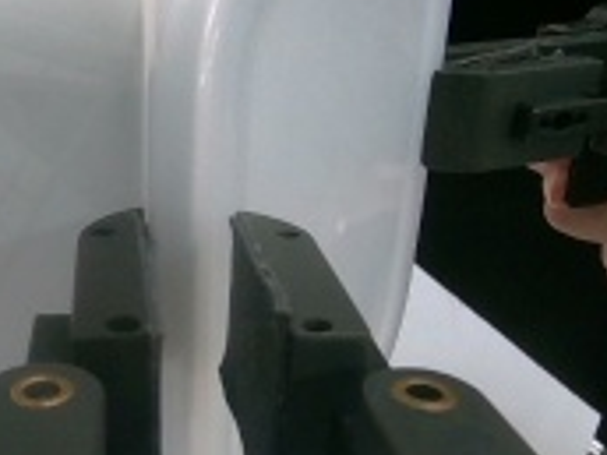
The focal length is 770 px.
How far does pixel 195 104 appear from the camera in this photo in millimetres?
114

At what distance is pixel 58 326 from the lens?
3.45 inches

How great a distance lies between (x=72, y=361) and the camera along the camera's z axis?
0.271ft

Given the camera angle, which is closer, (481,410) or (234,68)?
(481,410)

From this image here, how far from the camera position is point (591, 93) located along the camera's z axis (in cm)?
21.1

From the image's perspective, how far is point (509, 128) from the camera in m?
0.204

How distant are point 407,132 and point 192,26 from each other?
0.098m

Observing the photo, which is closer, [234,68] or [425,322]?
[234,68]

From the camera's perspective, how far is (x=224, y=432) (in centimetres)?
13.9

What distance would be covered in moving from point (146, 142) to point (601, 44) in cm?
16.2

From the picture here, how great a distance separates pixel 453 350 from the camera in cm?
57.8

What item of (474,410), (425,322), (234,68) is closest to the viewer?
(474,410)

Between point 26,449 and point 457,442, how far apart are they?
1.50 inches

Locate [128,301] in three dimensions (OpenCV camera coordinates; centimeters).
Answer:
(-2.0, 0.8, 8.6)

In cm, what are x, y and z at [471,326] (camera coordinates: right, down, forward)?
(12.3, 7.6, 61.7)

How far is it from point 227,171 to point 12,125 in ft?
0.167

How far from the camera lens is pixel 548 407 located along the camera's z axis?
1.941 ft
